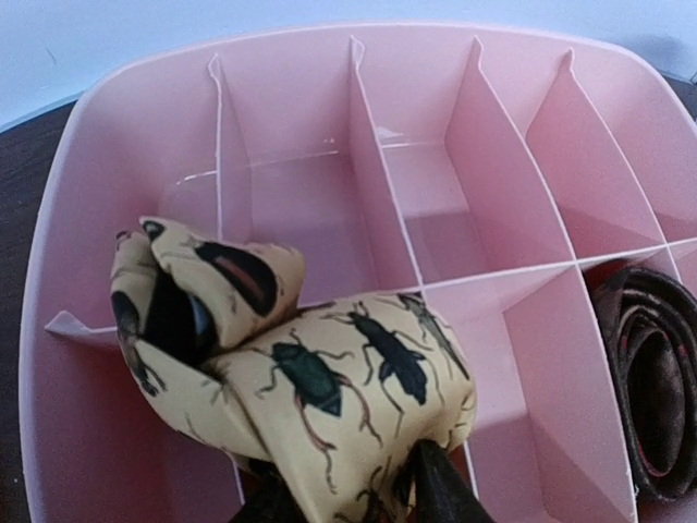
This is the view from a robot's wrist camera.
- Euclidean the surface at 420,209–the surface at 481,315: 7.2 cm
- deeper of the surface at 235,500 and the surface at 414,230: the surface at 414,230
- the surface at 420,209 camera range: 21.0 cm
- distance from camera to the surface at 265,134: 20.0 cm
